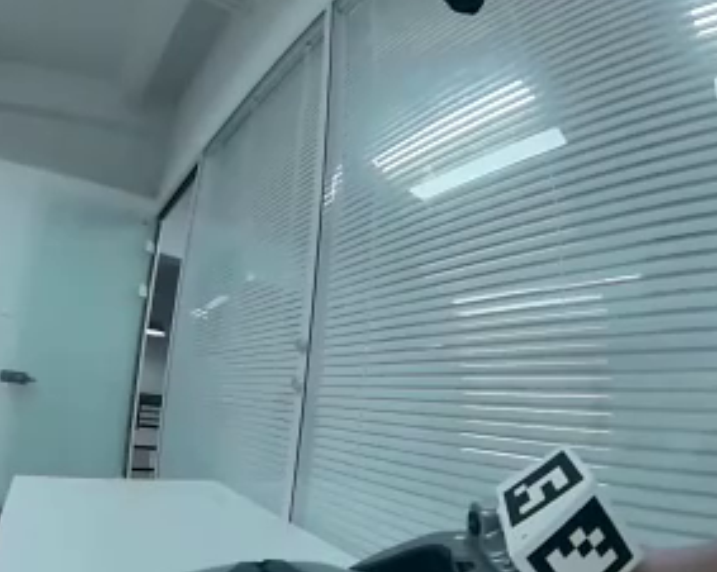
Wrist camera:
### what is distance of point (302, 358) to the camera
93.9 cm or so.

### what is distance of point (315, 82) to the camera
129.5 cm or so.

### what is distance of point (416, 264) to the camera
79.3 cm or so.

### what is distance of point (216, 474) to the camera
110.4 cm or so.

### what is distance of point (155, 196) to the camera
288.2 cm or so.

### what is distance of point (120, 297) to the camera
248.4 cm or so.

